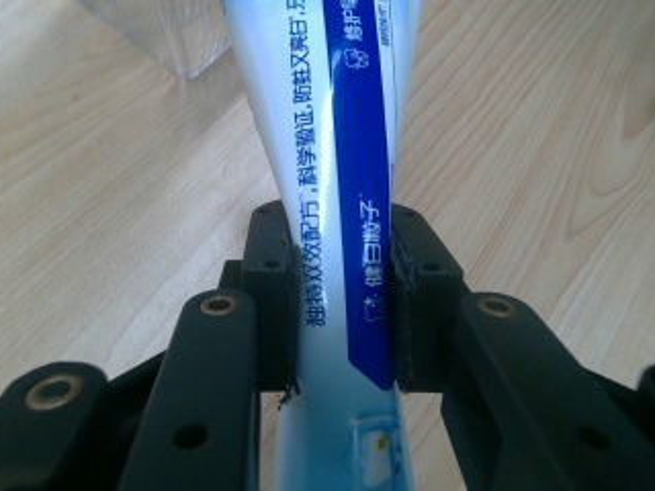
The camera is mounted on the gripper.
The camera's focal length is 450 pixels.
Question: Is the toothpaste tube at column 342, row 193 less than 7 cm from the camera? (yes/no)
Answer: No.

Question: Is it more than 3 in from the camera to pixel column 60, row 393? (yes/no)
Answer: No.

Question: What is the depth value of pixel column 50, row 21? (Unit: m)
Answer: Pixel column 50, row 21 sits about 0.208 m away.

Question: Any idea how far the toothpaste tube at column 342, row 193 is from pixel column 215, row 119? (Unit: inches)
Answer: The distance is about 5.4 in.

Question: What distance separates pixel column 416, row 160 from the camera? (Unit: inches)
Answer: About 8.5 in.

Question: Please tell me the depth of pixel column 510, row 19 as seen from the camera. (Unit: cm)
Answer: 25.5 cm from the camera.

